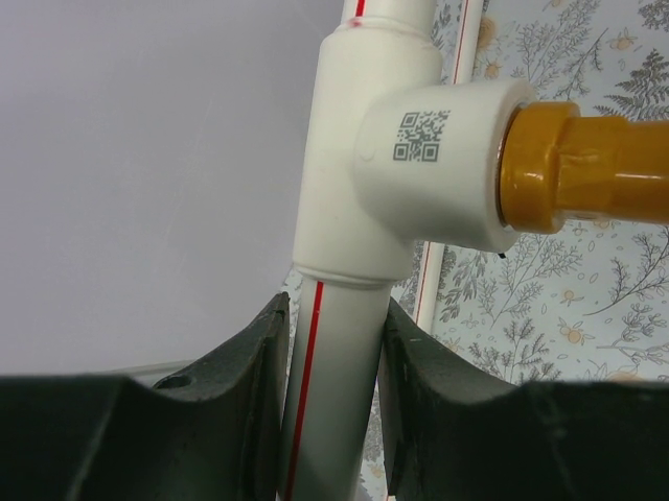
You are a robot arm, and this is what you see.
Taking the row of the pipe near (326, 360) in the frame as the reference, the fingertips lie above it.
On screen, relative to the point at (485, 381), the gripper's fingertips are higher.
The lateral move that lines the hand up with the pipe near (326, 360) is 0.002 metres left.
